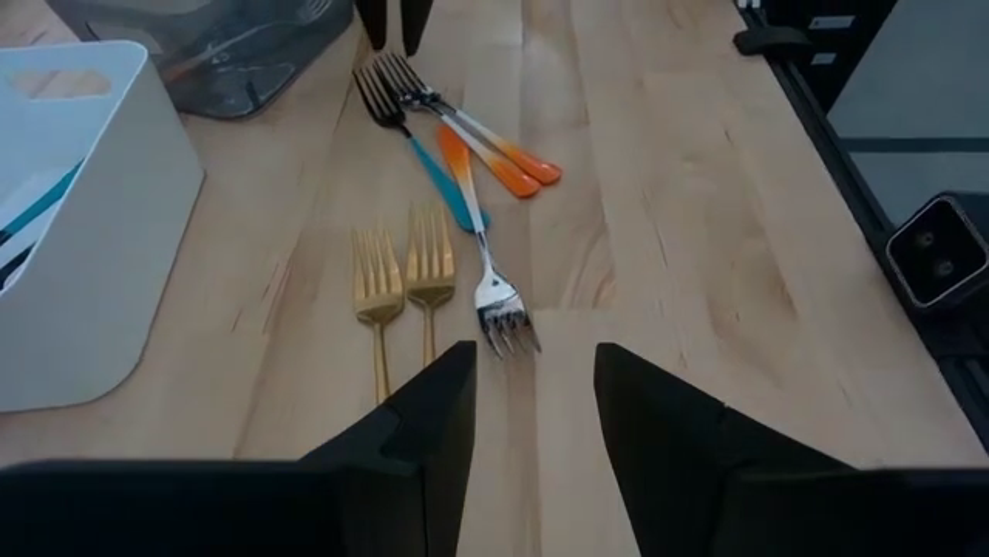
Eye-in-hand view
Operator: Along the direction of approach, how far does the silver-headed fork at [501, 316] lie ahead of the tips?
(1) 67 cm
(2) 31 cm
(3) 15 cm
(4) 7 cm
Robot: (3)
Operator: Quick one: lateral offset from the jaws to the silver-headed fork at [501, 316]? A rough figure will do.
Robot: left 1 cm
